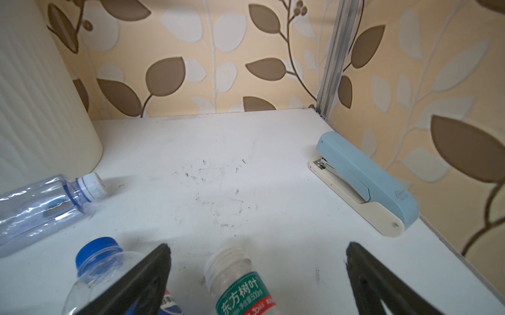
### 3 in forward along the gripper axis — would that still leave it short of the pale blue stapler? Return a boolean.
true

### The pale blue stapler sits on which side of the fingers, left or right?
right

